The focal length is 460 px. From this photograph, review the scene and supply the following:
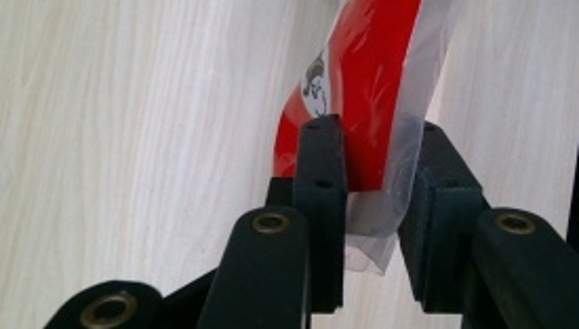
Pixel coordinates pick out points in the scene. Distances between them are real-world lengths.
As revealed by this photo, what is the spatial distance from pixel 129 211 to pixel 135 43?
132 millimetres

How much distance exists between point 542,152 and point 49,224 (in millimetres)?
372

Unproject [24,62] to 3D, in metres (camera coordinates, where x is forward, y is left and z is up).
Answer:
(0.390, 0.213, 0.083)

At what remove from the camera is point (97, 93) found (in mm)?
375

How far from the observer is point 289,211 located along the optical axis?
0.082 m

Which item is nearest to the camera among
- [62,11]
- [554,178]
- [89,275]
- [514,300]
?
[514,300]

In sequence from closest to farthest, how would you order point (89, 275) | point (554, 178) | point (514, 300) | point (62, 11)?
point (514, 300)
point (554, 178)
point (89, 275)
point (62, 11)

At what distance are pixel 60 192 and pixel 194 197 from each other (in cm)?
10.9

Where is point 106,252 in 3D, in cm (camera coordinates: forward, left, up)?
(36.1, 13.7, -6.6)

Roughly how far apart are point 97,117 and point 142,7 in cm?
9.4

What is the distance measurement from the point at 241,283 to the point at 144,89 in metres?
0.329

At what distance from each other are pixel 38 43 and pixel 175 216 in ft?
0.604

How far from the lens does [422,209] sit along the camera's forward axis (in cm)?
8.6

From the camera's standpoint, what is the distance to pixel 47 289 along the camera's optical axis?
36.8cm

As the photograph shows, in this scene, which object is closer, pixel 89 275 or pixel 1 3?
pixel 89 275

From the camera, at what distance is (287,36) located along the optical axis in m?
0.349

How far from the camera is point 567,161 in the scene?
30.2 cm

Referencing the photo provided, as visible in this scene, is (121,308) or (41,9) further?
(41,9)

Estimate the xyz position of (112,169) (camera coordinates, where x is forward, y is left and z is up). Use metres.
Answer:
(0.366, 0.134, -0.004)

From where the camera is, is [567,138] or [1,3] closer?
[567,138]

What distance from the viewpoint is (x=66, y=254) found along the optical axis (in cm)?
36.7

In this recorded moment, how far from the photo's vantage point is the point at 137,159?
1.192 feet

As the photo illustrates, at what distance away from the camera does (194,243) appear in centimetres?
34.8
